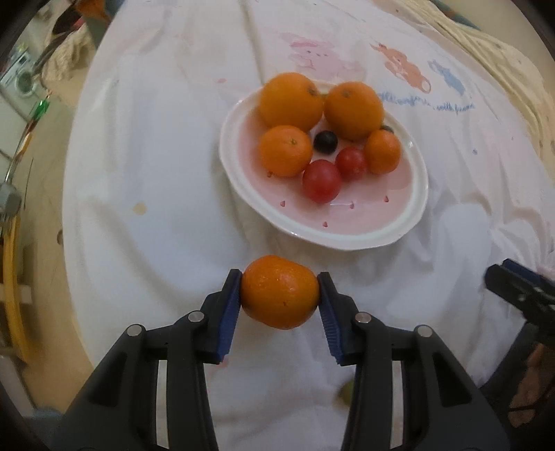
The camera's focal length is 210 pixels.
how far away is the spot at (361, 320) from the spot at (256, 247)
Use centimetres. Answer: ~9.9 centimetres
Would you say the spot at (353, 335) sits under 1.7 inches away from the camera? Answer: no
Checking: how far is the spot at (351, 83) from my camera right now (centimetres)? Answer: ~17.0 centimetres
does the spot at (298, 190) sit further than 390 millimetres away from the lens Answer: no
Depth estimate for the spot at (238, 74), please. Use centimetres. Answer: ~21.1 centimetres
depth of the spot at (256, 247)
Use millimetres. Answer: ~158 millimetres
